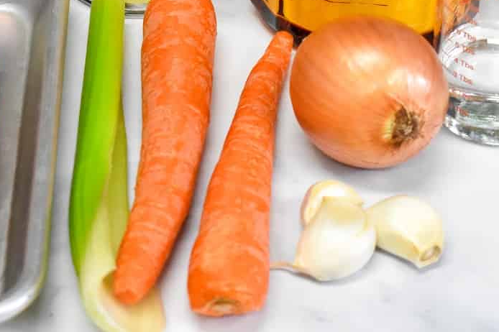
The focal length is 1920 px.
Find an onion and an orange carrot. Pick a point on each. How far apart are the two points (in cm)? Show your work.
Onion: pixel (367, 90), depth ≈ 80.0 cm
Orange carrot: pixel (167, 131), depth ≈ 82.6 cm
Difference in the image plane ≈ 8.5 cm
Depth difference = 82.6 - 80.0 = 2.6 cm
Straight-line distance = √(difference in the image plane² + depth difference²) = √(8.5² + 2.6²) = 8.9 cm
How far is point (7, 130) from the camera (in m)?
0.852
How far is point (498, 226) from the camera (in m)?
0.811
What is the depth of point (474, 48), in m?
0.863
